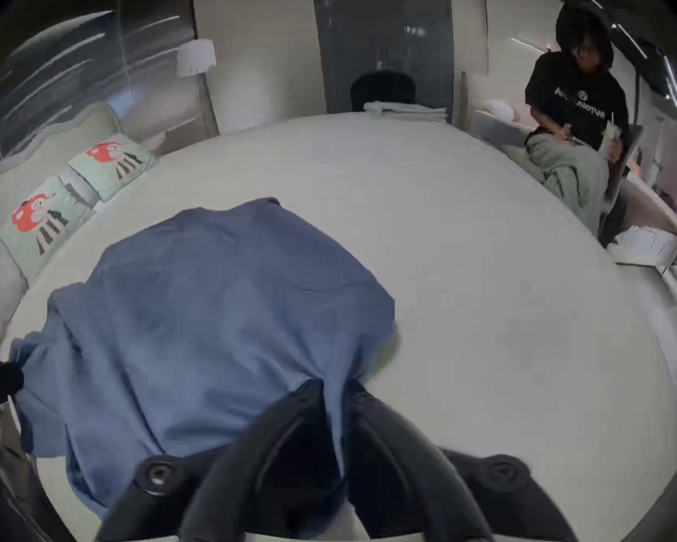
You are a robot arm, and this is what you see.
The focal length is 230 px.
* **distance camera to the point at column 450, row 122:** 215 cm
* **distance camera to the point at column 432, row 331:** 14 cm
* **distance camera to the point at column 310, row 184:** 31 cm
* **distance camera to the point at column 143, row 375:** 11 cm
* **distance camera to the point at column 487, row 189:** 28 cm
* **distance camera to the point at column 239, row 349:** 12 cm
